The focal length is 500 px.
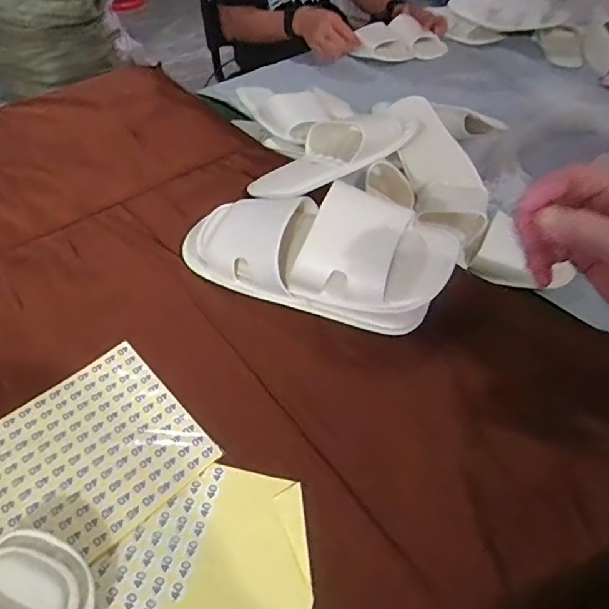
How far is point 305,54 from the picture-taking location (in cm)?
121.8

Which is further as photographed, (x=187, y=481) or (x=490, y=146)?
(x=490, y=146)

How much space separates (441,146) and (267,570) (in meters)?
0.702

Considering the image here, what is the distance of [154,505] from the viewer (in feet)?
1.260

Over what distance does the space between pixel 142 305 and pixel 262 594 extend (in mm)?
305

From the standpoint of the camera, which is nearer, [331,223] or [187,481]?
[187,481]

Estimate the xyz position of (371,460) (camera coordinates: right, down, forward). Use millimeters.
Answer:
(54, 124, 408)

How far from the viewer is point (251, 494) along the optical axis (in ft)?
1.270

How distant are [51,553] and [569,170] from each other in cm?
43.1

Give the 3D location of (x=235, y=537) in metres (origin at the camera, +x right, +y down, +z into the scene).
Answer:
(-0.050, 0.169, 0.368)

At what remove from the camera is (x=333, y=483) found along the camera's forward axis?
39.6 centimetres

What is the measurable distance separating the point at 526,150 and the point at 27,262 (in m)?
0.770

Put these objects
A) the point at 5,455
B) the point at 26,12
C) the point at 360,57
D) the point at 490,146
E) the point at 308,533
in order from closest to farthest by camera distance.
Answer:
the point at 308,533, the point at 5,455, the point at 490,146, the point at 360,57, the point at 26,12

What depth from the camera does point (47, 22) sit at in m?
2.161

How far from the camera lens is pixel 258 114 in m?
0.807

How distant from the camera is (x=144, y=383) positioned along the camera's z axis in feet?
1.492

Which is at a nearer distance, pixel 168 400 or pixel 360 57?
pixel 168 400

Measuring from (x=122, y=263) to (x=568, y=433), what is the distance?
47.4cm

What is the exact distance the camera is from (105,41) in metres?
2.375

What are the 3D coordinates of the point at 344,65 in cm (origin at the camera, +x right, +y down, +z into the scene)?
(10.0, -60.2, 123.7)

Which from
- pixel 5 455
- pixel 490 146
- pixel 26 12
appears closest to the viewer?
pixel 5 455

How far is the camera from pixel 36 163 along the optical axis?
2.318 feet

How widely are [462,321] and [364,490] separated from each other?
0.186 meters
